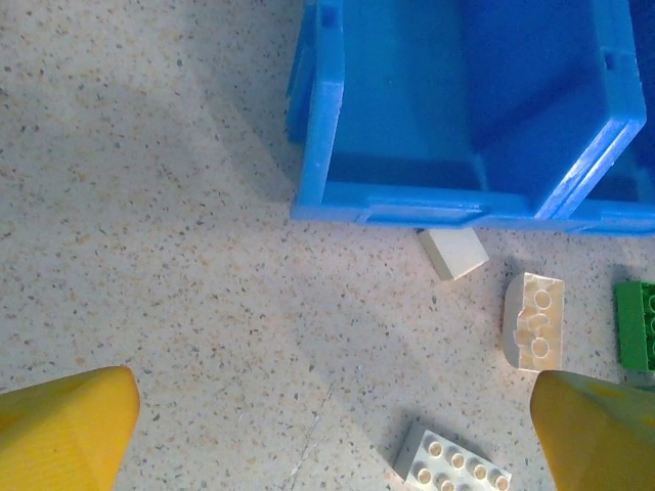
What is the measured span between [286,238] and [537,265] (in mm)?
189

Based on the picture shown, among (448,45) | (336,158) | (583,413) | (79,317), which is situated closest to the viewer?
(583,413)

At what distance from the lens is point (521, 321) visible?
0.864ft

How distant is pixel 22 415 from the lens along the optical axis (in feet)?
0.225

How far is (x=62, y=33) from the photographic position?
0.815 feet

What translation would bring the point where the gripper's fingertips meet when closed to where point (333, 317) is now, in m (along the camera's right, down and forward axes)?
(0.002, 0.012, 0.162)

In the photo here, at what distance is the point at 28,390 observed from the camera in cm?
7.7

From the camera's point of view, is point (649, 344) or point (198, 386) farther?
point (649, 344)

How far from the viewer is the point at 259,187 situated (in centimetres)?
25.9

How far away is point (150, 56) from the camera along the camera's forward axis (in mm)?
259

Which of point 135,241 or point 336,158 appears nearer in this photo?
point 135,241

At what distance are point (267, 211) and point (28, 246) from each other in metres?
0.137

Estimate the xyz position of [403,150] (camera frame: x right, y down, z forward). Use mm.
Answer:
(54, -67, 284)

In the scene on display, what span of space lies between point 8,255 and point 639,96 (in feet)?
1.119

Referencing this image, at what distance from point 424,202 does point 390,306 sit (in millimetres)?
79

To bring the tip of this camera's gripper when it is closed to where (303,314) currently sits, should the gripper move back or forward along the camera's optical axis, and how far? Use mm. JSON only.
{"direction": "forward", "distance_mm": 158}

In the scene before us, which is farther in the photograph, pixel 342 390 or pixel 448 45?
pixel 448 45

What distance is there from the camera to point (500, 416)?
0.268 m

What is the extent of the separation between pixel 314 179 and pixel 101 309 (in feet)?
0.474

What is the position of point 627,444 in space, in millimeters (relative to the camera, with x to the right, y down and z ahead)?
(49, 32, 64)

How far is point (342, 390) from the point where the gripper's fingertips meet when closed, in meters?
0.165

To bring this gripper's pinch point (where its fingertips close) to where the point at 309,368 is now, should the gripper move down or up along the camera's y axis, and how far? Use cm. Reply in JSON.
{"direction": "down", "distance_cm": 4.2}

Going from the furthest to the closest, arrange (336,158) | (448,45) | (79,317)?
1. (448,45)
2. (336,158)
3. (79,317)

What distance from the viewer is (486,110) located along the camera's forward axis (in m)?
0.282

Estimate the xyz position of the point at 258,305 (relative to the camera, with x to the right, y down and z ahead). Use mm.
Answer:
(-42, 37, 246)

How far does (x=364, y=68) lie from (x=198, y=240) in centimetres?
17.1

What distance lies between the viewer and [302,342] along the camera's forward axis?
0.248 metres
